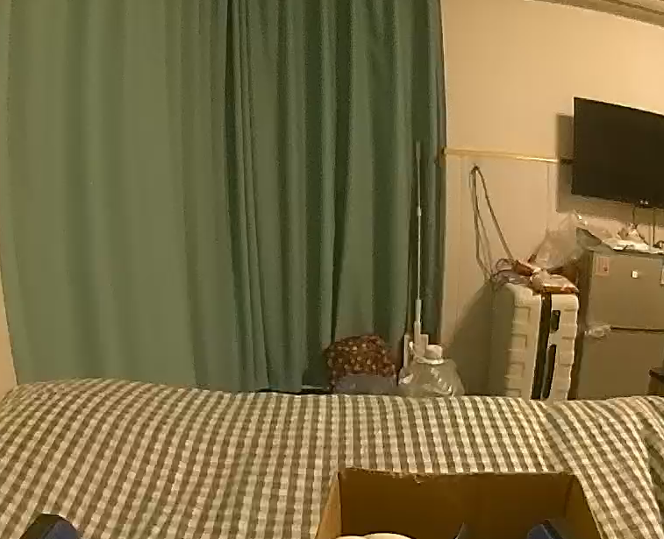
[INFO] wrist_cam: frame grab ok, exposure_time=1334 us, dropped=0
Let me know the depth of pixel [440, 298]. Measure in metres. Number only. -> 2.4
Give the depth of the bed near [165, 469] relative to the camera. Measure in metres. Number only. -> 0.6
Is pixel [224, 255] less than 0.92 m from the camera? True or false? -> False.
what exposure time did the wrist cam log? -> 1334 us
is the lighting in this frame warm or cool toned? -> warm, yellowish and a bit dim
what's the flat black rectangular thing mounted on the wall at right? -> a TV
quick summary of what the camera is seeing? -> A bedroom with a checkered bedspread and an open cardboard box in front, green curtains behind, and a white suitcase, small fridge and wall-mounted TV on the right.
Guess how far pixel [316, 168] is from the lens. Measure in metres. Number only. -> 2.5
